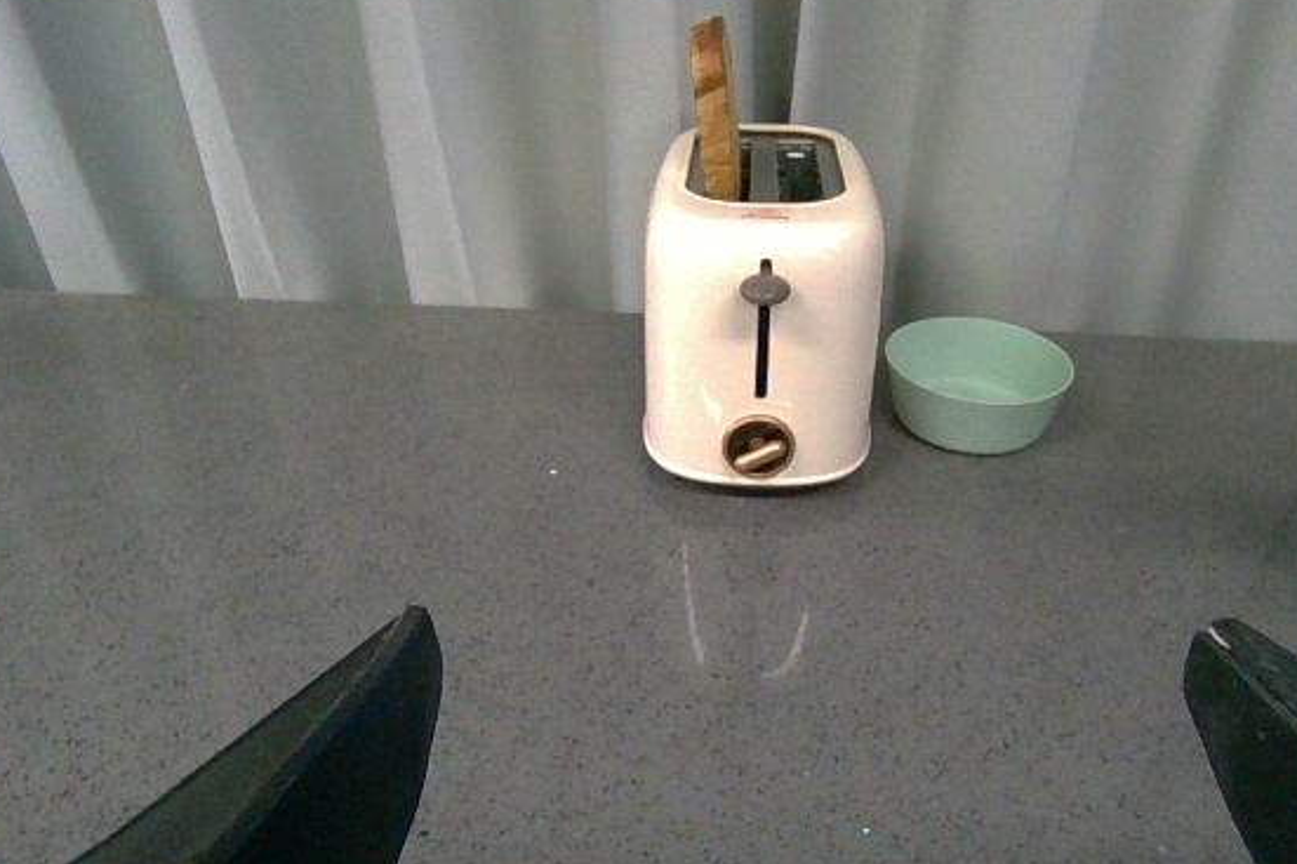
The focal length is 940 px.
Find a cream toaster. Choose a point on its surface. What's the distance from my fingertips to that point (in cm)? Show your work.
Where the fingertips would meet: pixel (804, 646), depth ≈ 10.2 cm
Cream toaster: pixel (761, 283), depth ≈ 45.4 cm
Forward = object depth - fingertip depth = 45.4 - 10.2 = 35.2 cm
Right of the fingertips ≈ 1.0 cm
Down from the fingertips ≈ -10.1 cm
Distance = sqrt(forward^2 + right^2 + down^2) = sqrt(35.2^2 + 1.0^2 + (-10.1)^2) = 36.6 cm
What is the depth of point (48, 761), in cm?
38.4
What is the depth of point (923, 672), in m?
0.433
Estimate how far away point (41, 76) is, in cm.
68.5
